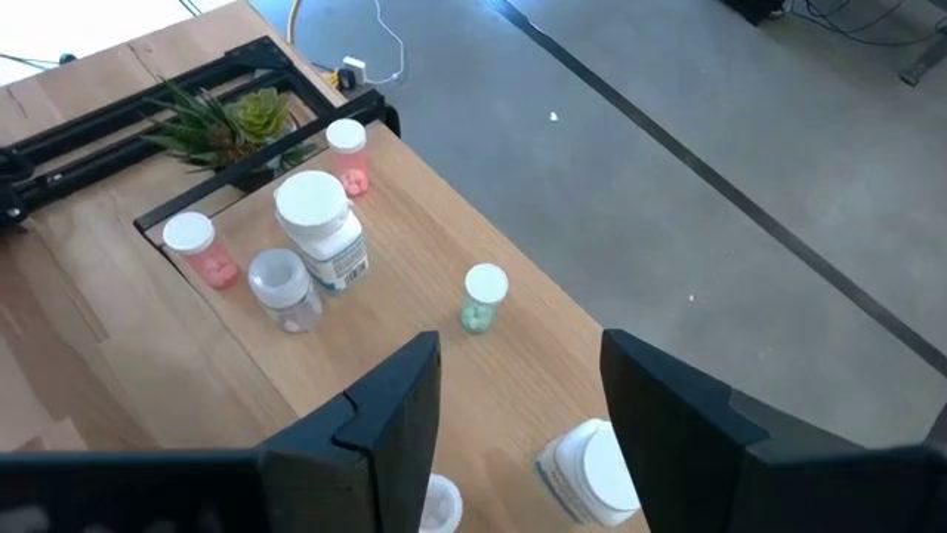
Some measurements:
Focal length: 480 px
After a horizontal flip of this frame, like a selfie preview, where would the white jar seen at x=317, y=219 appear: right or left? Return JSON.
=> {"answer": "right"}
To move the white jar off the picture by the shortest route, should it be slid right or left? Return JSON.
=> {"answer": "left"}
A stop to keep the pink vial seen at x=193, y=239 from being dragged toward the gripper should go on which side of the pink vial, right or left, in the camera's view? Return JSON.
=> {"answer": "right"}
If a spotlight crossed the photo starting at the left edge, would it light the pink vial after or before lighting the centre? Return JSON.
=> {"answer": "before"}
